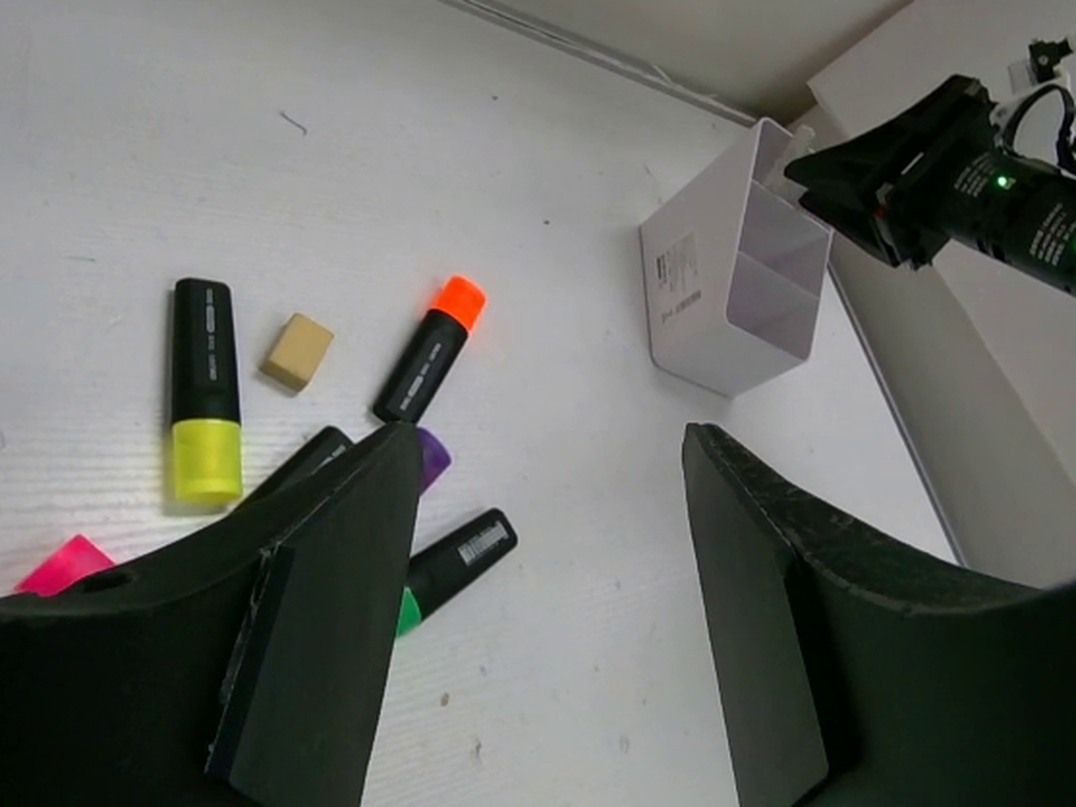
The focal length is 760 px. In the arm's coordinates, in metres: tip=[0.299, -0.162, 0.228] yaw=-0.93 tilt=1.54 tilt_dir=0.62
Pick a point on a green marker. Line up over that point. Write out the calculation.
Green marker: pixel (464, 555)
Where the gripper would land: (214, 669)
Gap right in the picture ≈ 0.097 m
Gap up in the picture ≈ 0.067 m
Picture right, in the arm's axes = (cos(yaw), sin(yaw)) = (cos(-0.93), sin(-0.93)) = (0.598, -0.802)
Picture up, in the arm's axes = (-sin(yaw), cos(yaw)) = (0.802, 0.598)
Move = gap right × picture right + gap up × picture up = 0.097 × (0.598, -0.802) + 0.067 × (0.802, 0.598) = (0.112, -0.038) m
Target = tip + move = (0.299, -0.162) + (0.112, -0.038) = (0.411, -0.200) m
Length of the move = √(0.112² + (-0.038)²) = 0.118 m
Already lined up (within 0.02 m)? 0.118 ≥ 0.02, so no
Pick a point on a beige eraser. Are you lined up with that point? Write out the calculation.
Beige eraser: pixel (296, 354)
Where the gripper would land: (214, 669)
Gap right in the picture ≈ -0.005 m (measured parallel to the ground, though from here the point appears right of the landing spot)
Gap up in the picture ≈ 0.141 m
Picture right, in the arm's axes = (cos(yaw), sin(yaw)) = (cos(-0.93), sin(-0.93)) = (0.598, -0.802)
Picture up, in the arm's axes = (-sin(yaw), cos(yaw)) = (0.802, 0.598)
Move = gap right × picture right + gap up × picture up = -0.005 × (0.598, -0.802) + 0.141 × (0.802, 0.598) = (0.110, 0.088) m
Target = tip + move = (0.299, -0.162) + (0.110, 0.088) = (0.409, -0.074) m
Length of the move = √(0.110² + 0.088²) = 0.141 m
Lined up (within 0.02 m)? 0.141 ≥ 0.02, so no
